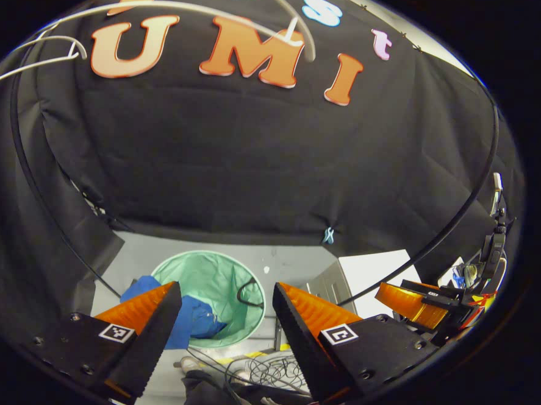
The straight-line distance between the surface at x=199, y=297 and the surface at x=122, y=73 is 113.0 cm.
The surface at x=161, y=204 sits 89.8 cm from the camera.
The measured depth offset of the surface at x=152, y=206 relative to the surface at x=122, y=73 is 52.7 cm.
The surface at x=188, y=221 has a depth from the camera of 102.8 cm.
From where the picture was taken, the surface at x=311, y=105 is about 69.4 cm away.
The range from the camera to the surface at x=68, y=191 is 51.8 cm.
